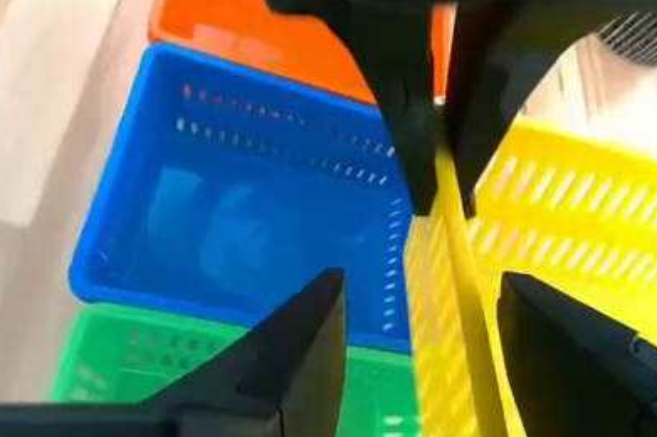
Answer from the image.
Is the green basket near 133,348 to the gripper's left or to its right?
I'd say left.
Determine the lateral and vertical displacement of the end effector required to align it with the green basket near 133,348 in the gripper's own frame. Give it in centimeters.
Go 9.9 cm to the left and 6.4 cm down.
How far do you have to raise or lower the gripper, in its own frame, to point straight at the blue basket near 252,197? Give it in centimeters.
The gripper's vertical error to the blue basket near 252,197, expressed in its own frame, is 4.6 cm down.
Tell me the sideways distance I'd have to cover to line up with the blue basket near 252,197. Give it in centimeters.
Best guess: 7.8 cm to the left.
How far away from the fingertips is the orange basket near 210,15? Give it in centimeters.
The orange basket near 210,15 is 27.5 cm away.
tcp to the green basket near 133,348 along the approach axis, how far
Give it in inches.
Looks like 2.7 in.
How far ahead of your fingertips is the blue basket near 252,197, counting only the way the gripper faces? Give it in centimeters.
Close to 17.5 cm.
